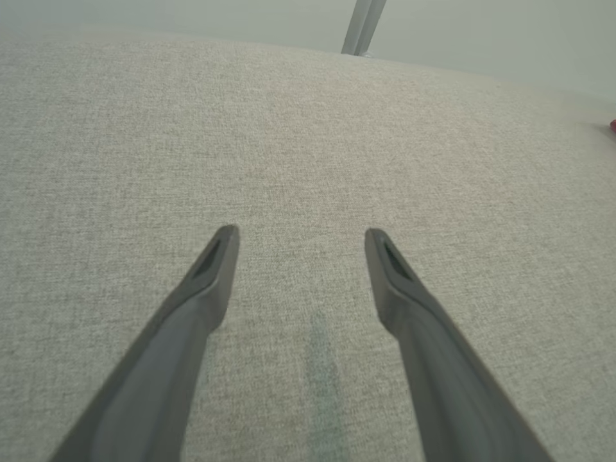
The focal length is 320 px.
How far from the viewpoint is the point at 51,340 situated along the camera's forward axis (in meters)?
0.11

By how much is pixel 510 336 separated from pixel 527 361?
0.01 meters

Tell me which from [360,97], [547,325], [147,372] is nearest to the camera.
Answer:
[147,372]

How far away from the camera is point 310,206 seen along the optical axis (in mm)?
172

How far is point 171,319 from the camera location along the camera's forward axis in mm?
69

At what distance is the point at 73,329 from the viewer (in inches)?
4.40

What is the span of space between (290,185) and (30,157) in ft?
0.45

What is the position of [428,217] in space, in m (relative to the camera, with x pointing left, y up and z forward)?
(-0.071, 0.009, 0.189)

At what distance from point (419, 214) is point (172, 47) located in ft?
0.77

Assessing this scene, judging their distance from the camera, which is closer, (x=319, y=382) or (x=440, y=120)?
(x=319, y=382)

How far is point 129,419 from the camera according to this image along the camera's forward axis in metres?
0.05

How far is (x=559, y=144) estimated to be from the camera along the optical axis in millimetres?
296

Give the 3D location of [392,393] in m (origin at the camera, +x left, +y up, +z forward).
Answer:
(-0.034, -0.066, 0.131)

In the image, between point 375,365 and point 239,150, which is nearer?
point 375,365

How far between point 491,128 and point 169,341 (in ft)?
1.01

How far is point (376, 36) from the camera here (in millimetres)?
619

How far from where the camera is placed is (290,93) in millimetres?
237

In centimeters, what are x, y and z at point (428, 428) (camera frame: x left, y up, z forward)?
(-2.4, -3.9, 6.4)

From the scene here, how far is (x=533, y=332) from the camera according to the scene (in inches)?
6.44

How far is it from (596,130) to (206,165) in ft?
1.41

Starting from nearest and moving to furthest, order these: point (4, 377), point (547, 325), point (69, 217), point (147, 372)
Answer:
point (147, 372) < point (4, 377) < point (69, 217) < point (547, 325)

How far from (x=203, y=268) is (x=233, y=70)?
0.21m

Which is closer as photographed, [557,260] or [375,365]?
[375,365]
